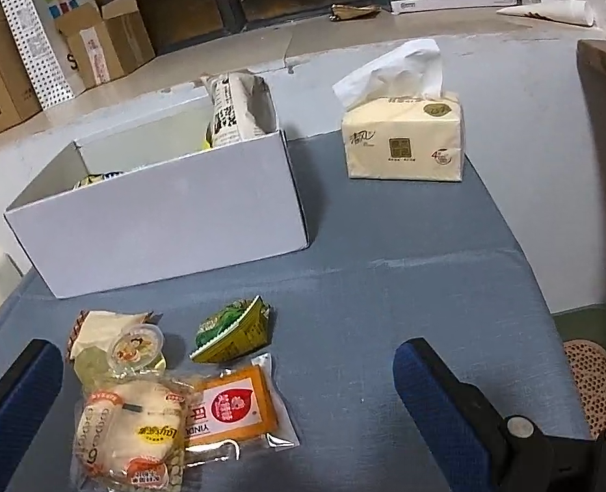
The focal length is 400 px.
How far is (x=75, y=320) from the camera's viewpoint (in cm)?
35.4

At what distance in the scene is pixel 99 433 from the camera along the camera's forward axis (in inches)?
8.12

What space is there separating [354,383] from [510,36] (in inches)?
20.51

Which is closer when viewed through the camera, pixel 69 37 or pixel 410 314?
pixel 410 314

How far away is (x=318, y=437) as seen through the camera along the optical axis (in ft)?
0.753

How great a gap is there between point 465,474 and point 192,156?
0.296 metres

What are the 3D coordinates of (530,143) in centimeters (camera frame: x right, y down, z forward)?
(38.0, -15.6, 56.3)

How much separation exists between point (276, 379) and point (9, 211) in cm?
29.9

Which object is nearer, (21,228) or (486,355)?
(486,355)

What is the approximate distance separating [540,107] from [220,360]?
585 millimetres

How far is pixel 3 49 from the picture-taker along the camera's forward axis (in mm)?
675

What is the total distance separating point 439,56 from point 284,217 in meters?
0.242

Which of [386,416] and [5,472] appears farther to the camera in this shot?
[386,416]

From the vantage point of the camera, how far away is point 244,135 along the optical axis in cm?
39.1

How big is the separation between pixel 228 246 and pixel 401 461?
243 mm

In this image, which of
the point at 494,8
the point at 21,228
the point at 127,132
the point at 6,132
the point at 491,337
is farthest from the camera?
the point at 6,132

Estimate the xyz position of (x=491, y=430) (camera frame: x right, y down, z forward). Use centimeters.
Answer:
(4.3, 4.0, 7.4)

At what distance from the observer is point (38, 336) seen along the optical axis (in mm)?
340

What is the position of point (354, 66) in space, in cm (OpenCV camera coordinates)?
(8.1, -24.8, 52.0)

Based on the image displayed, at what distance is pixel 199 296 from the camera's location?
0.354m

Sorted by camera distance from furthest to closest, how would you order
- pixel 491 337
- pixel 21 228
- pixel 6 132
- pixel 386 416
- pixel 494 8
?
pixel 6 132 → pixel 494 8 → pixel 21 228 → pixel 491 337 → pixel 386 416

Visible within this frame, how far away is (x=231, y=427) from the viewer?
0.229 metres

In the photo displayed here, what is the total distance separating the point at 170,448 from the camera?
206 mm
